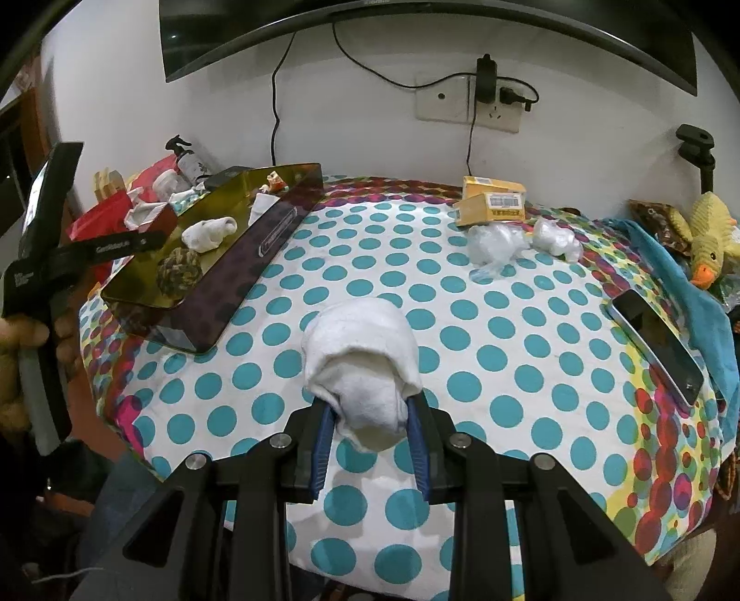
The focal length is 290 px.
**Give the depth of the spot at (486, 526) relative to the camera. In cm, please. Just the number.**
4.4

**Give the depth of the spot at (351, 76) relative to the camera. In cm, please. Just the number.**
36.2

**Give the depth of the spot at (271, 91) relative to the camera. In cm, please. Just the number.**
41.4

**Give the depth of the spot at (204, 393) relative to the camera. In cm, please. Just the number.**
18.7

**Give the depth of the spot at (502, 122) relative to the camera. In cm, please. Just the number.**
33.7

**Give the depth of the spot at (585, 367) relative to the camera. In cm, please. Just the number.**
18.1

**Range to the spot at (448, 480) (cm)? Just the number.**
6.5

